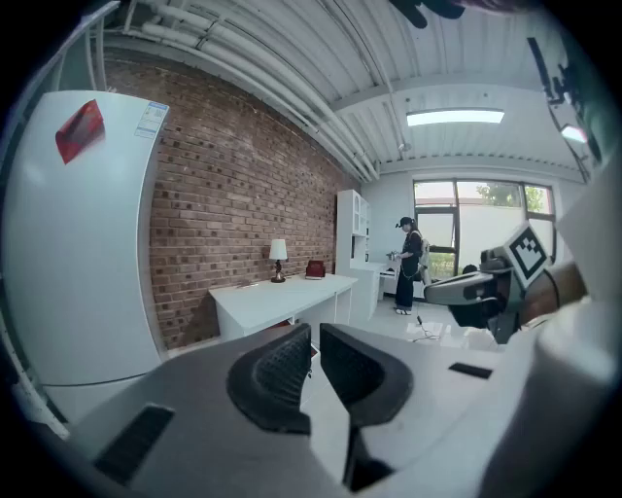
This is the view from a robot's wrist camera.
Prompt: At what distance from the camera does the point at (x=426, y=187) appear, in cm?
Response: 254.2 centimeters.

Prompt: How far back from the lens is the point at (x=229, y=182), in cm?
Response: 97.0 centimeters.

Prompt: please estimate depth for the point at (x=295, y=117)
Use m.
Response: 1.399 meters.

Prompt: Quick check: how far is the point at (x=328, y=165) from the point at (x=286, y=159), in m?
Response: 0.890 meters.

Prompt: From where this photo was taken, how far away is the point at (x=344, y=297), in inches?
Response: 59.4 inches.

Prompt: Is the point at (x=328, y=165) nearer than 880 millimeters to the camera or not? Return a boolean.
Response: False

